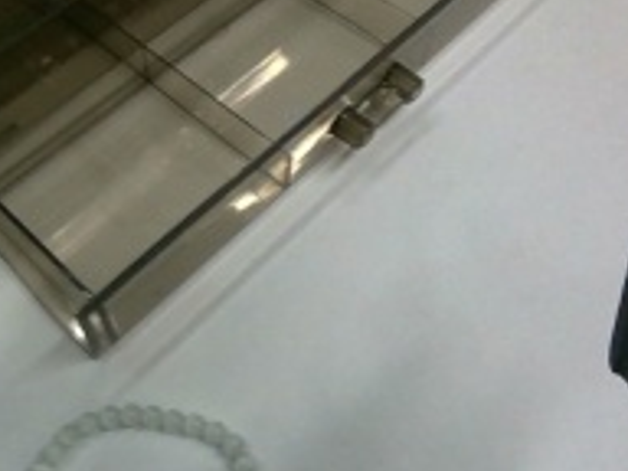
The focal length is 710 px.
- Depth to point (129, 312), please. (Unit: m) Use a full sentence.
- Along the camera's viewing axis, point (129, 312) is 0.19m out.
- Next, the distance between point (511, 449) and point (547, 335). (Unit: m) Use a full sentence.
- Taking depth into account, point (511, 449) and point (547, 335) are 0.04m apart.
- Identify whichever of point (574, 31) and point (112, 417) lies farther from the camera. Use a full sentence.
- Given point (574, 31) and point (112, 417), the farther one from the lens is point (574, 31).
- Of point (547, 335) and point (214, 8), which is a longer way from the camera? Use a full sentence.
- Depth comparison of point (547, 335) and point (214, 8): the farther is point (214, 8).
